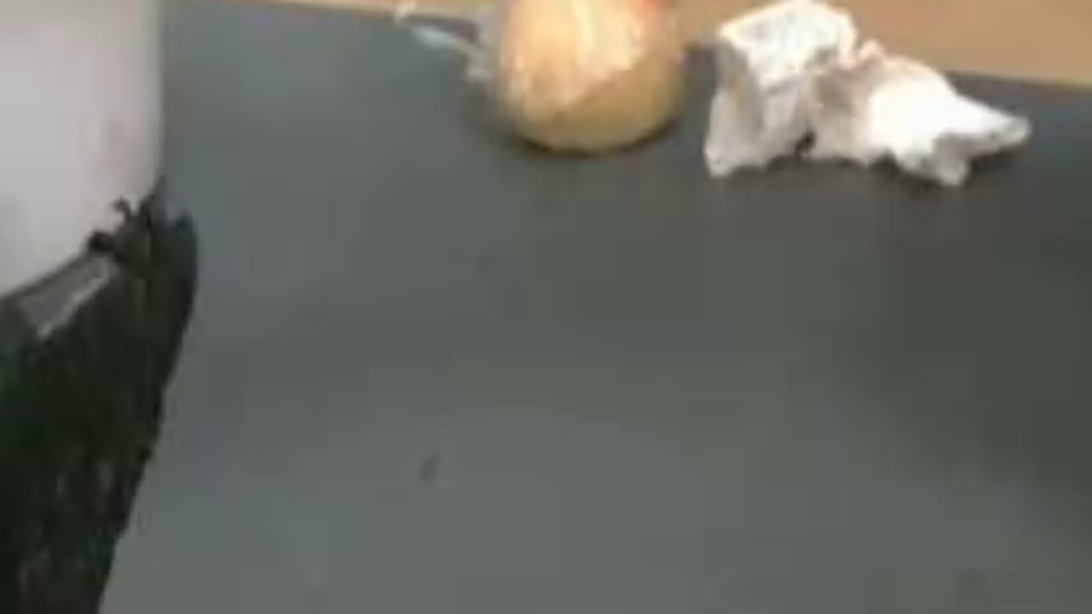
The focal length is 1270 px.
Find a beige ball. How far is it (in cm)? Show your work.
Position in the image: (588, 66)
Edges: (497, 29), (681, 77)
Apparent size = √((681 − 497)² + (77 − 29)²) = 190 px
Actual size ≈ 7.5 cm
Distance = focal length × actual size / apparent size = 1270 × 7.5 / 190 = 50.1 cm
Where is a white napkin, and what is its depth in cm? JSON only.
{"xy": [804, 79], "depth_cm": 47.2}
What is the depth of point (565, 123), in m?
0.50
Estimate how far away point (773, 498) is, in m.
0.32
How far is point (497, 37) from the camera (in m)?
0.52
